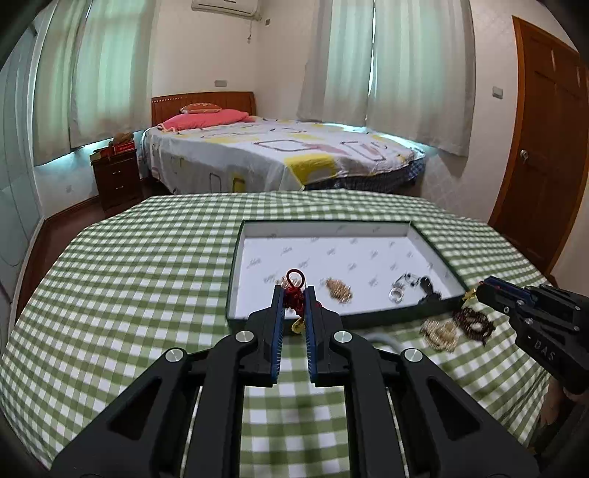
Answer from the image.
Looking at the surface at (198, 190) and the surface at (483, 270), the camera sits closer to the surface at (483, 270).
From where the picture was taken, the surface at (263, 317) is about 9cm away.
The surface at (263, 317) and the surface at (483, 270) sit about 48cm from each other.
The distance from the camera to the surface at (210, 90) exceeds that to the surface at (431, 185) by 57cm.
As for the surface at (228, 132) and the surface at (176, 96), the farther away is the surface at (176, 96).
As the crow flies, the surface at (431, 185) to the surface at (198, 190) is 169cm.
